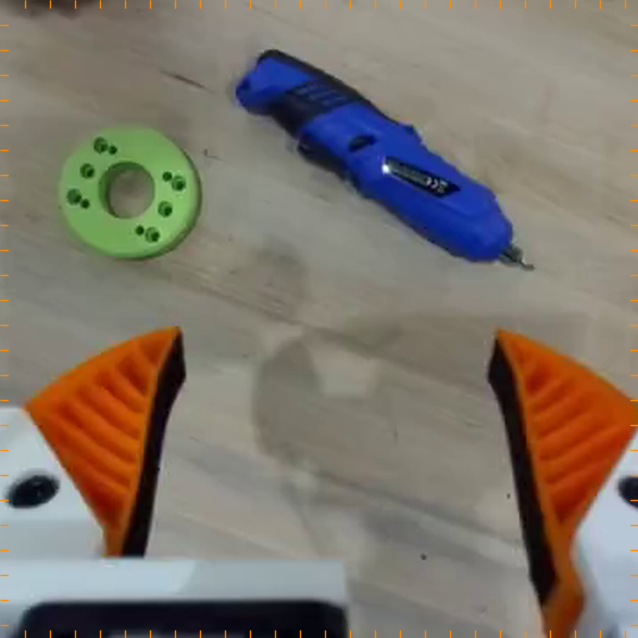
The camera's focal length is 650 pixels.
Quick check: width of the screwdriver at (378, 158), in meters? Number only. 0.052
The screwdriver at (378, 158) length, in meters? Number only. 0.218
